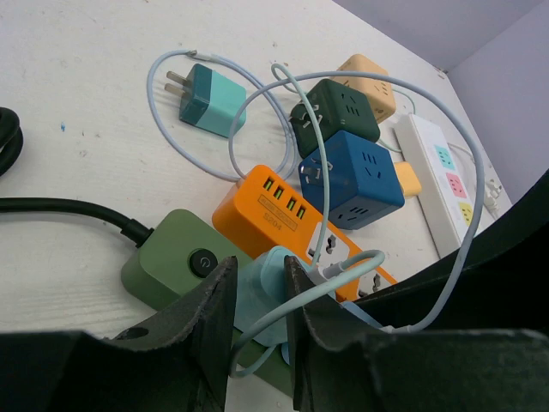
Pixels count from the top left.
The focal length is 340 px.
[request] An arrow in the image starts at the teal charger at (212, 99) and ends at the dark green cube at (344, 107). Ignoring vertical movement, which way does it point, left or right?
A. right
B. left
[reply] A.
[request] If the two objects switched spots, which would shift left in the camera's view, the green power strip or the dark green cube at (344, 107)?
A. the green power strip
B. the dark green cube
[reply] B.
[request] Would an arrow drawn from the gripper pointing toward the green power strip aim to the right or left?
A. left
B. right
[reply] A.
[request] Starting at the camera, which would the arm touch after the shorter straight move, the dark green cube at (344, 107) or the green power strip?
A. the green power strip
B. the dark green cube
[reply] A.
